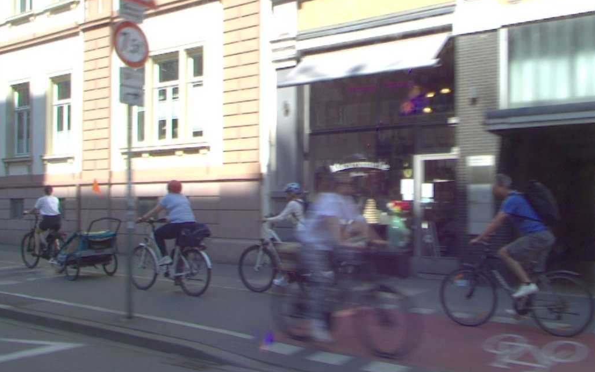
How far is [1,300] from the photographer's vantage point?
8632mm

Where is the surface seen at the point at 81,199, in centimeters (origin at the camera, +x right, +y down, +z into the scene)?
(-583, 34, 1594)

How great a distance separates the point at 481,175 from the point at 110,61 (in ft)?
34.1

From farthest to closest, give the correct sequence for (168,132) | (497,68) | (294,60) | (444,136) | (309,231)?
1. (444,136)
2. (168,132)
3. (294,60)
4. (497,68)
5. (309,231)

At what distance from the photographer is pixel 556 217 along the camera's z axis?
244 inches

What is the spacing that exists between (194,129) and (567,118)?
883 cm

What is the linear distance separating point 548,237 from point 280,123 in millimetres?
6872

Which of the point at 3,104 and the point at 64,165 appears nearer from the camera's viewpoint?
the point at 64,165

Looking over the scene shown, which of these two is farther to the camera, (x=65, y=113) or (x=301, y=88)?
(x=65, y=113)

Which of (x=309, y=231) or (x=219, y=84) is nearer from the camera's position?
(x=309, y=231)

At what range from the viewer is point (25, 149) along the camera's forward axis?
1797cm

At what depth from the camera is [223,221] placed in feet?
42.2

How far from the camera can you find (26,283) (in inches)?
401

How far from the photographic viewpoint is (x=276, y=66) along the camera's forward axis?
12.0 meters

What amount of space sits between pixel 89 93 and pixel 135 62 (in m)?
9.13

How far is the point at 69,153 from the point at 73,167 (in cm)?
39

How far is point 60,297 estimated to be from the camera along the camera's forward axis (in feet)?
29.1

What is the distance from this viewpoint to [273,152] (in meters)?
12.3

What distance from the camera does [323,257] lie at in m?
6.27

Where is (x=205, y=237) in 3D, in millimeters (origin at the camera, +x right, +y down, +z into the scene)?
(-1380, 756, 8797)

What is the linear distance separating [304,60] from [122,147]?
19.4 feet

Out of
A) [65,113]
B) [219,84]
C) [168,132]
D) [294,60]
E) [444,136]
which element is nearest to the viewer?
[294,60]

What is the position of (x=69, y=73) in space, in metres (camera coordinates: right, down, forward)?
(-6.42, -3.06, 16.60)
